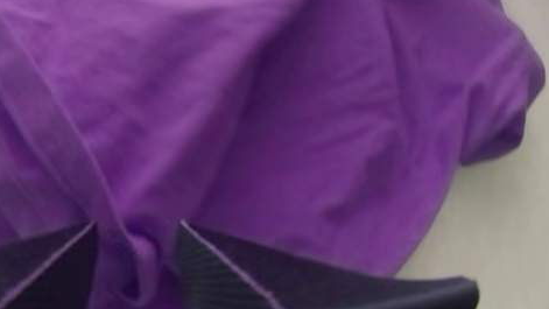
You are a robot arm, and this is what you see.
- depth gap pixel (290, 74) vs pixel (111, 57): 0.066 m.
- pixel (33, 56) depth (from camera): 0.133 m.
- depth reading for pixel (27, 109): 0.121 m.
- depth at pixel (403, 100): 0.240 m.
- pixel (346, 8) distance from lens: 0.237 m.
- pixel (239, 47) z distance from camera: 0.159 m.
